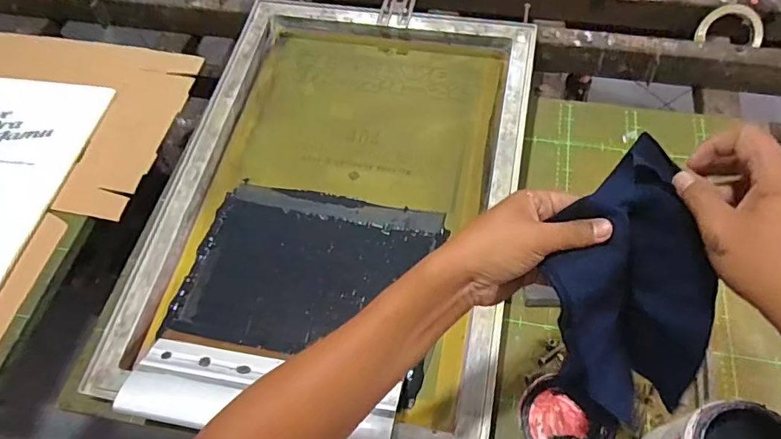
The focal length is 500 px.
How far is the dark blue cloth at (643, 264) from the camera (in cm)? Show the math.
Edge pixels: (626, 150), (673, 410)
Actual span ≈ 21.3 cm
Span in pixels = sqrt((673 - 626)^2 + (410 - 150)^2) = 264 px
Distance = focal length * actual span / span in pixels = 500 * 21.3 / 264 = 40.3 cm
